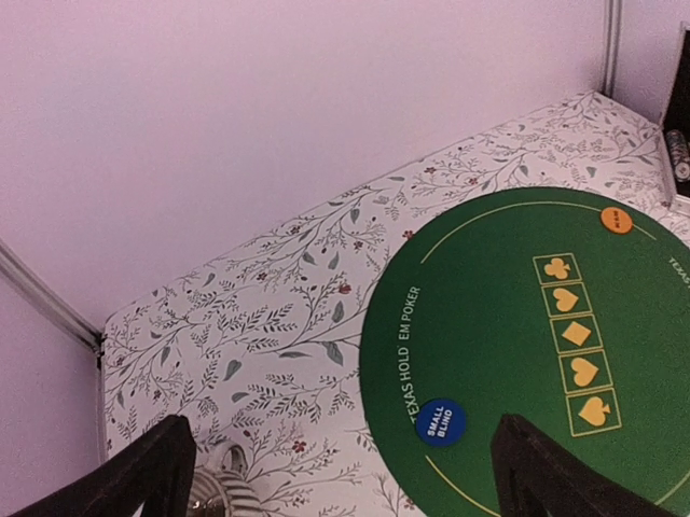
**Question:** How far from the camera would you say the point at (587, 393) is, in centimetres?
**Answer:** 29.4 cm

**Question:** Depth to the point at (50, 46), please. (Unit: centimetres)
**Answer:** 27.8 cm

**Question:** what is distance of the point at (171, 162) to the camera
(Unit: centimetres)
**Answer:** 43.9 cm

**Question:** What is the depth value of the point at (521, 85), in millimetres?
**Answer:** 579 mm

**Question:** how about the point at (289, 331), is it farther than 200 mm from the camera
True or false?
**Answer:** true

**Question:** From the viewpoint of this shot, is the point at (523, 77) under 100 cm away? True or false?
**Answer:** true

